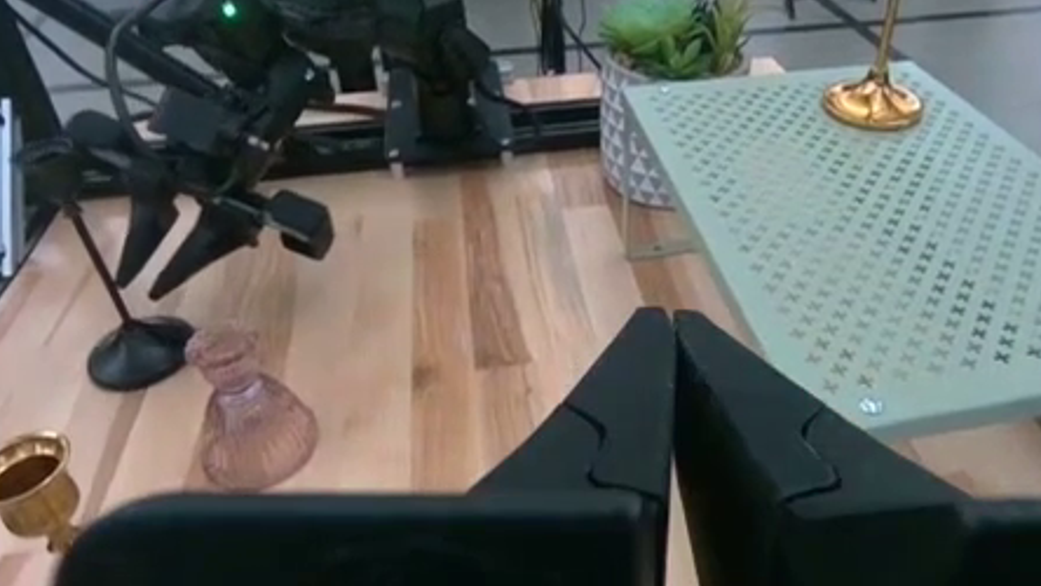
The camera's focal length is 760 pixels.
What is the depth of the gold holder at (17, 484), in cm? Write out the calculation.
Physical size ≈ 3.6 cm
Edge pixels: (21, 437), (21, 537)
Size in the image = 537 - 437 = 100 px
Depth = focal length · physical size / size in the image = 760 · 3.6 / 100 = 27.4 cm
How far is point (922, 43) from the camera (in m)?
3.043
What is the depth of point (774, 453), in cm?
6.4
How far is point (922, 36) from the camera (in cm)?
311.2
